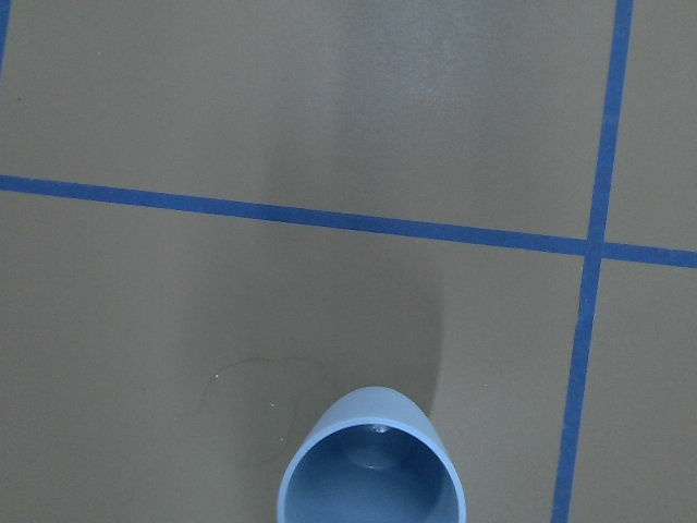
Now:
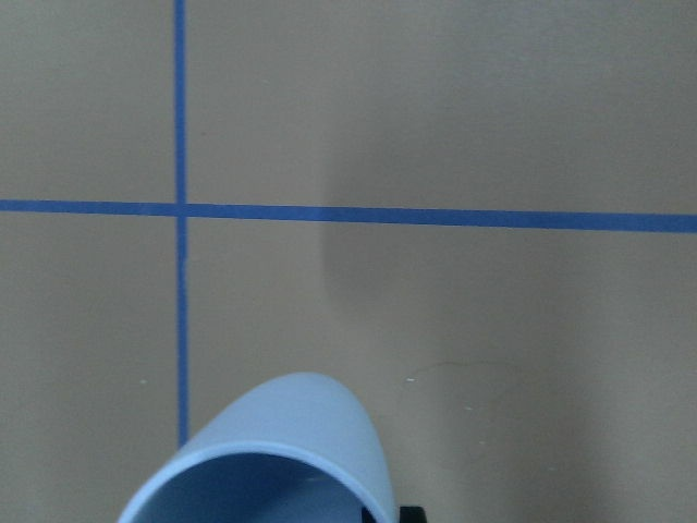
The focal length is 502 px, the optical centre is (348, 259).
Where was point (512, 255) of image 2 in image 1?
[221, 245]
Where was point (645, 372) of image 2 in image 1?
[331, 363]
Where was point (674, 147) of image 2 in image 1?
[365, 157]
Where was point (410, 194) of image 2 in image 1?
[122, 172]
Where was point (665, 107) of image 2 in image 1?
[361, 120]
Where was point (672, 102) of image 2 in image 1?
[366, 117]
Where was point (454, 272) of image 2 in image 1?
[162, 259]
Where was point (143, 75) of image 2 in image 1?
out of view
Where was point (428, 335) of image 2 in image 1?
[129, 325]
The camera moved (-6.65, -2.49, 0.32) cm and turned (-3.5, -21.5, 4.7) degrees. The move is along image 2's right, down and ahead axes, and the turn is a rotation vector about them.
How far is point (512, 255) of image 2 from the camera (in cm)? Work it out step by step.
Same point in image 1: (221, 245)
Lens distortion: small
With the camera's turn undone = (221, 245) rotated by (3.5, 21.5, -4.7) degrees = (410, 217)
Shift in x = 410 - 512 = -102 px
Pixels from centre = 410 - 348 = 62 px
Depth = (focal length * move right - pixels from centre * move ahead) / shift = (502 * (-6.65) - 62 * 0.32) / (-102) = (-3338.3 - 19.84) / (-102) = -3358.14 / (-102) = 32.9 cm
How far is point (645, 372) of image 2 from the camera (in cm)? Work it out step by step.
Same point in image 1: (331, 363)
Lens distortion: small
With the camera's turn undone = (331, 363) rotated by (3.5, 21.5, -4.7) degrees = (533, 330)
Shift in x = 533 - 645 = -112 px
Pixels from centre = 533 - 348 = 185 px
Depth = (focal length * move right - pixels from centre * move ahead) / shift = (502 * (-6.65) - 185 * 0.32) / (-112) = (-3338.3 - 59.2) / (-112) = -3397.5 / (-112) = 30.3 cm
